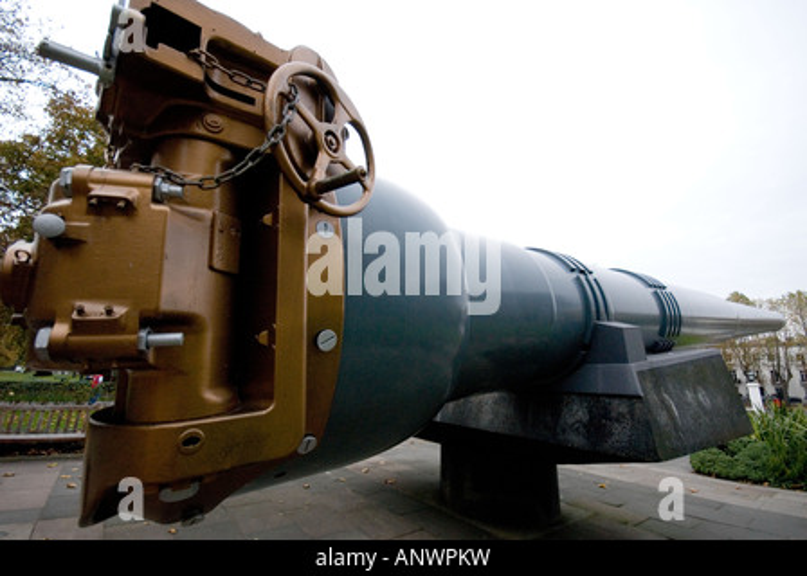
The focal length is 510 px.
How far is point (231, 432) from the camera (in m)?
1.24
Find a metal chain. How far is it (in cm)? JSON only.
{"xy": [253, 153], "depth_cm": 128.2}
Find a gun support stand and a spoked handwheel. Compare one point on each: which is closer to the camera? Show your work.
Gun support stand: at (499, 479), depth ≈ 353.1 cm
Spoked handwheel: at (319, 139), depth ≈ 139.3 cm
Depths: 139.3 < 353.1
Closer to the camera: spoked handwheel
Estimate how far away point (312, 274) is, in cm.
136.5
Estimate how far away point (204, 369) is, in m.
1.28
